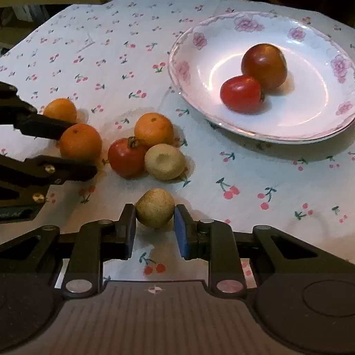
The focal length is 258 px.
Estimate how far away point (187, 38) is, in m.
0.24
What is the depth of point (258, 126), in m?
0.20
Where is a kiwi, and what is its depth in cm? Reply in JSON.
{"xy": [155, 208], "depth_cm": 13.9}
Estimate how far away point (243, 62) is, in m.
0.21
